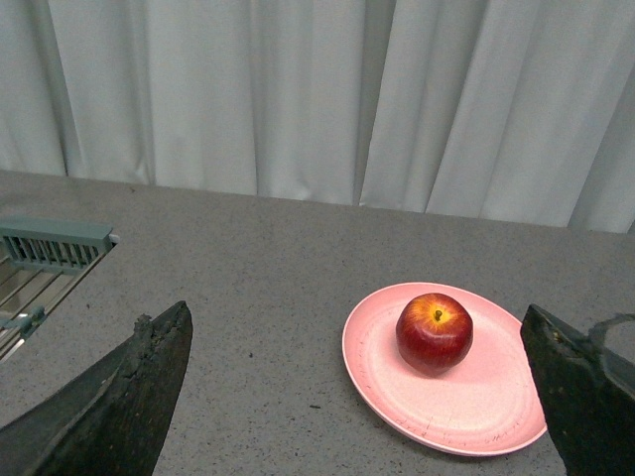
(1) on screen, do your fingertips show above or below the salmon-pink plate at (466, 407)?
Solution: above
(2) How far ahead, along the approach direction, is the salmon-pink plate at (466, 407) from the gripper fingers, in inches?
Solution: ~7.2 inches
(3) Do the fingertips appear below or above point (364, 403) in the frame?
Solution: above
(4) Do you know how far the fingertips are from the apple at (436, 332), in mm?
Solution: ~320 millimetres
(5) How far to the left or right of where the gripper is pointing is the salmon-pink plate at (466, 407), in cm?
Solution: right 14.2 centimetres
